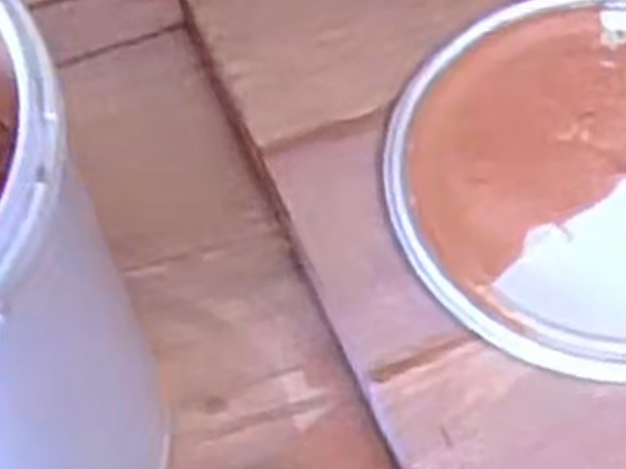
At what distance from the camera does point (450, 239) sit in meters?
0.482

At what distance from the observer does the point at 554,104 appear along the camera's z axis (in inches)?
20.34

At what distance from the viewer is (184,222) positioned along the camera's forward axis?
1.798 ft

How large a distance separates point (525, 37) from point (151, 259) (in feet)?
0.579

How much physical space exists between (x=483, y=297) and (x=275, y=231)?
0.344 ft

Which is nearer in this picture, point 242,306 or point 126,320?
point 126,320

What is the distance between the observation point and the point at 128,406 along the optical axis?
1.471ft

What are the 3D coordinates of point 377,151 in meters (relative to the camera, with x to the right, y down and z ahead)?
(0.025, -0.032, 0.509)

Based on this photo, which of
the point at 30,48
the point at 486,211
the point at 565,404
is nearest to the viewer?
the point at 30,48

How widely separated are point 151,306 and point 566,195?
6.56 inches

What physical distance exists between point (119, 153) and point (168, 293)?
0.067 meters

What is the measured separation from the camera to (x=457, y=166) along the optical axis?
50.3cm

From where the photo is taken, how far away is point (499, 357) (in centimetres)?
45.5

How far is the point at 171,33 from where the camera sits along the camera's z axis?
1.875 ft

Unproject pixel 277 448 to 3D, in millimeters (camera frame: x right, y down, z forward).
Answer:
(-13, 79, 487)

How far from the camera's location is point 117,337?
1.456 ft

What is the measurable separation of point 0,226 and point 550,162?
0.247 meters

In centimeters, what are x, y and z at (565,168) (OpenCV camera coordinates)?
(9.7, -2.6, 50.0)

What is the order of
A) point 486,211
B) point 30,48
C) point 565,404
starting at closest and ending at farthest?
1. point 30,48
2. point 565,404
3. point 486,211

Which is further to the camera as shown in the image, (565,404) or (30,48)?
(565,404)

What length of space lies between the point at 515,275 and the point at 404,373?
55 mm

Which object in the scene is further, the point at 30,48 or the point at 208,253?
the point at 208,253

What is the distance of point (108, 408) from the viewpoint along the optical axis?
0.440 metres
